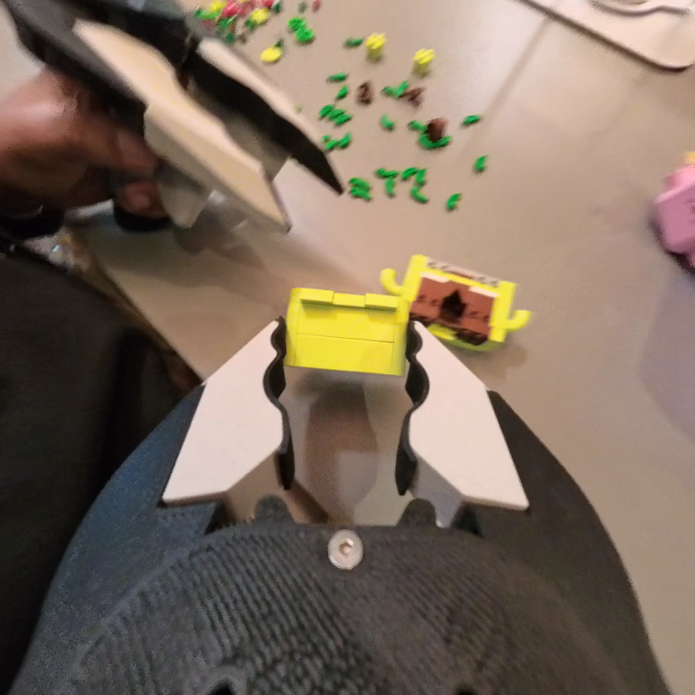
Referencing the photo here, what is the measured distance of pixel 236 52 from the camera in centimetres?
16.5

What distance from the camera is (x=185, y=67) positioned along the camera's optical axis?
15.7 cm

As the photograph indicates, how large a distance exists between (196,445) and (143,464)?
1.1 centimetres

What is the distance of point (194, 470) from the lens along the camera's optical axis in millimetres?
66

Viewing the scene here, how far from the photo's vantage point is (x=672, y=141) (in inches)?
10.49

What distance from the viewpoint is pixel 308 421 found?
179 millimetres

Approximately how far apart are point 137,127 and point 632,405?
11.95 inches

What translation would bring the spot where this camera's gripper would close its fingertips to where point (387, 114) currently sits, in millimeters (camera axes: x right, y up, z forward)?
(37, 198, 114)

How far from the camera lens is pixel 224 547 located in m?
0.05

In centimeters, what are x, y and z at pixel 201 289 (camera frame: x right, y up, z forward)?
(-10.3, 4.1, 20.5)

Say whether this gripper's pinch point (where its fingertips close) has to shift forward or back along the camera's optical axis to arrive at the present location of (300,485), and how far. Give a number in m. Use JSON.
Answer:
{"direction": "forward", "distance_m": 0.019}

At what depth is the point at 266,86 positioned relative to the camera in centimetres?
16.0

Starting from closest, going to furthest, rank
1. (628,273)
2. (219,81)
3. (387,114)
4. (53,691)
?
(53,691), (219,81), (628,273), (387,114)

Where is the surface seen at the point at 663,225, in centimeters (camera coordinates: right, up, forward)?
(24.2, 9.4, 22.3)

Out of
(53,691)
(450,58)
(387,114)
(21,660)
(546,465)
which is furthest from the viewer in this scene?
(450,58)

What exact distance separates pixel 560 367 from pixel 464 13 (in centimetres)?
40.1

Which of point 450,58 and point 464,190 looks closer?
point 464,190

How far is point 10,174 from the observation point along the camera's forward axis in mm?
152

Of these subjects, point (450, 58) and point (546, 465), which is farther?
point (450, 58)

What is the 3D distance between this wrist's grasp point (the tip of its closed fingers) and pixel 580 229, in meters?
0.22

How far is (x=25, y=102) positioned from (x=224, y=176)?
0.12m

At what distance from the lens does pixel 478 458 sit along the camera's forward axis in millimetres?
69

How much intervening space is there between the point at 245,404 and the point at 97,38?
155 millimetres

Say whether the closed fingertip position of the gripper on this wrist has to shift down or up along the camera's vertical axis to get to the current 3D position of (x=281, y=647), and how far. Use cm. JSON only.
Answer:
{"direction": "down", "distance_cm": 5.5}

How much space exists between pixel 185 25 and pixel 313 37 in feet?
0.70

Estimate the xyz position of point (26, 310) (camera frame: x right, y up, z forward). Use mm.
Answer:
(-176, 20, 160)

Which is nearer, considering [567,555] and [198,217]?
[567,555]
